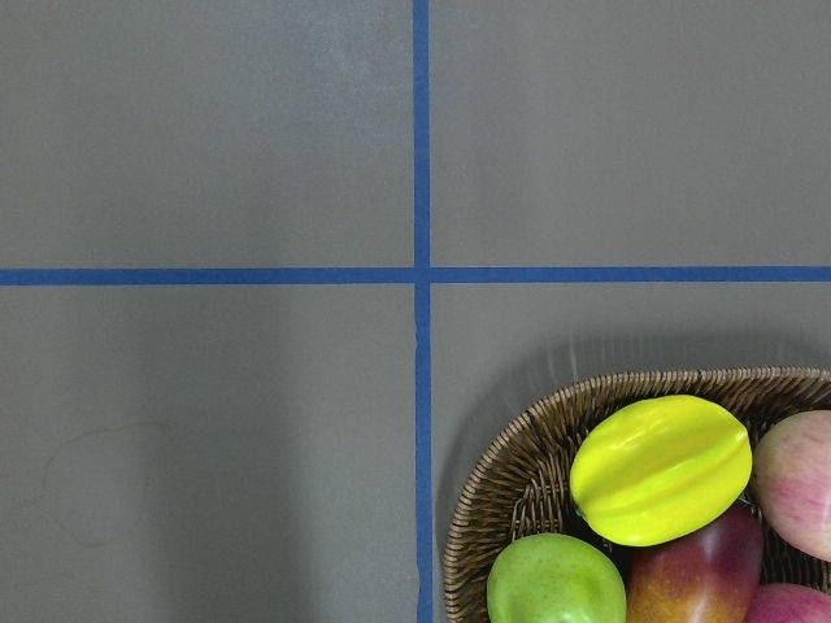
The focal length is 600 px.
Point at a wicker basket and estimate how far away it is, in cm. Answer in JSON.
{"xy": [514, 496], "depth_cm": 36.9}
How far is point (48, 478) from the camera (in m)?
0.359
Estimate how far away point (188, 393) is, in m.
0.365
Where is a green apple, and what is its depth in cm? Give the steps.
Location: (549, 578)
Edge pixels: (488, 578), (621, 578)
Size in the image = 621 − 488 = 133 px
True size ≈ 7.2 cm
Distance from the camera = focal length × true size ÷ size in the image = 600 × 7.2 ÷ 133 = 32.5 cm
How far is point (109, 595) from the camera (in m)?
0.360
